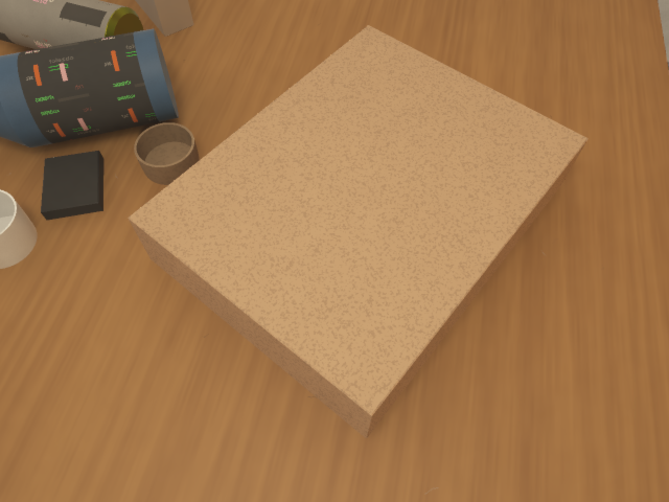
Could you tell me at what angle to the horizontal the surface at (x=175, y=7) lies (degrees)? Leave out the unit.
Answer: 90
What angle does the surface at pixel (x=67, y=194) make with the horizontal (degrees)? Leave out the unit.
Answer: 0
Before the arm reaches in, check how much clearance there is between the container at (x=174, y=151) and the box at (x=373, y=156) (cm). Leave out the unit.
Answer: 3
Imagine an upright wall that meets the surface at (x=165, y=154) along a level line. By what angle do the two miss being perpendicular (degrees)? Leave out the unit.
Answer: 0
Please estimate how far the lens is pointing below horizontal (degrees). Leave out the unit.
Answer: 59
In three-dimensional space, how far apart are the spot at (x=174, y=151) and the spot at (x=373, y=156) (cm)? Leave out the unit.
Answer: 17
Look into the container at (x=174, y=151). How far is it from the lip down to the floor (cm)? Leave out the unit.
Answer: 2
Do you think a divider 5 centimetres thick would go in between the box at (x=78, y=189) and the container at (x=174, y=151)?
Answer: No
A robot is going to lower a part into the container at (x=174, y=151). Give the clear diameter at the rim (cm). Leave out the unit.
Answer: 4
